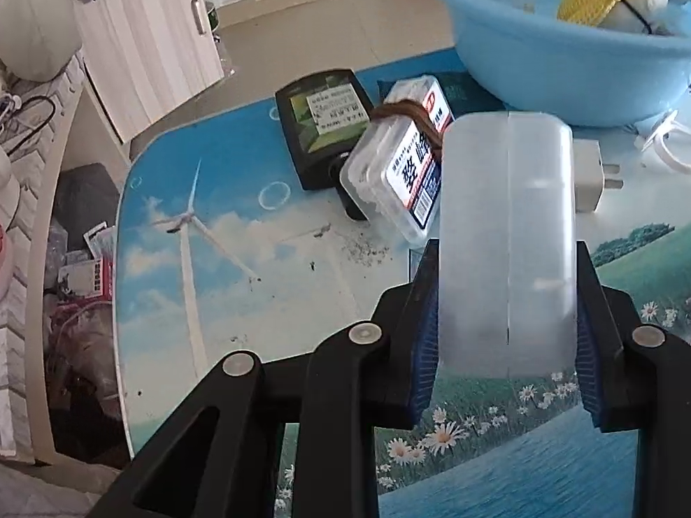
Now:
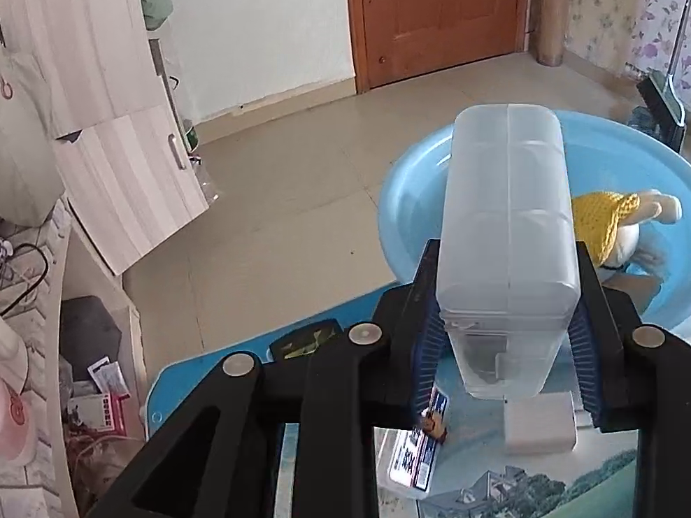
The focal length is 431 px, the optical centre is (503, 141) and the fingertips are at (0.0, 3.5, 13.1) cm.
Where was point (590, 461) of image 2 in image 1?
[617, 229]
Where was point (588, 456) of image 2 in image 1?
[613, 223]
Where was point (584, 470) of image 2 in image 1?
[609, 237]
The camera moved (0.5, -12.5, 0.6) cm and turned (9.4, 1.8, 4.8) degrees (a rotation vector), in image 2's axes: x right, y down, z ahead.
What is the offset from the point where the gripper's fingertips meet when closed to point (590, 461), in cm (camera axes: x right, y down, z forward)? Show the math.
Match in image 1: (617, 229)
Lens distortion: too large to triangulate
Depth ≈ 21.6 cm
Right of the camera ≈ 5.6 cm
Down from the camera ≈ 20.5 cm
Offset = (right, down, depth) − fingertips = (5.6, 20.5, 21.6) − (0.0, 3.5, 13.1) = (5.6, 17.0, 8.5) cm
Between the fingers? no
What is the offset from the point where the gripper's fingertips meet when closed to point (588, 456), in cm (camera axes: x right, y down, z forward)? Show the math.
Match in image 1: (613, 223)
Lens distortion: too large to triangulate
Depth ≈ 21.9 cm
Right of the camera ≈ 5.5 cm
Down from the camera ≈ 20.3 cm
Offset = (right, down, depth) − fingertips = (5.5, 20.3, 21.9) − (0.0, 3.5, 13.1) = (5.5, 16.8, 8.8) cm
Between the fingers? no
